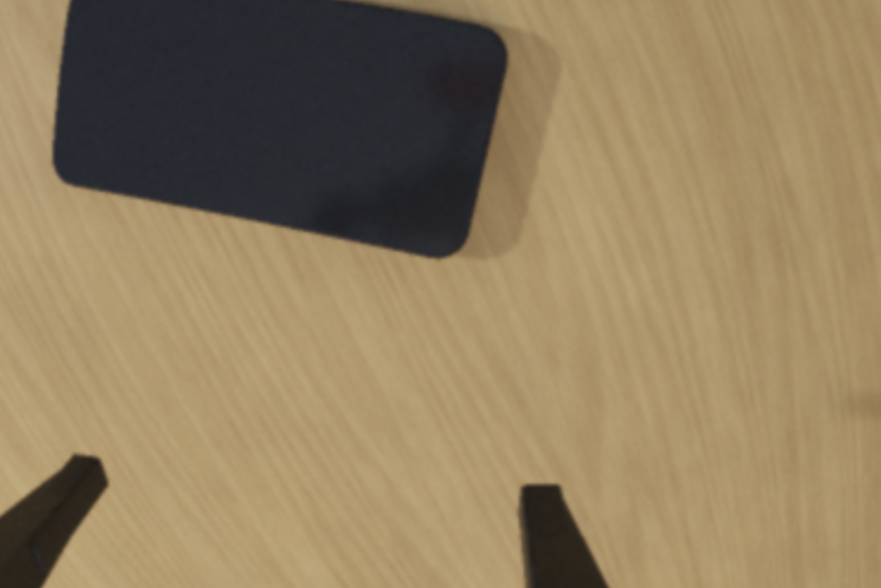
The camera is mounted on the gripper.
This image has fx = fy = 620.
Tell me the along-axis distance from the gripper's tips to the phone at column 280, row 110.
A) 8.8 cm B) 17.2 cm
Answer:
A
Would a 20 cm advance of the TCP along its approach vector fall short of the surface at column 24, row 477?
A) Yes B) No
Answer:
B
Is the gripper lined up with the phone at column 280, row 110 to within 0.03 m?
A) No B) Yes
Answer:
A
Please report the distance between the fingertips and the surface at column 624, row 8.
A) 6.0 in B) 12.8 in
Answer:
A
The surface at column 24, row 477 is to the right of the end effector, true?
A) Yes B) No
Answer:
B
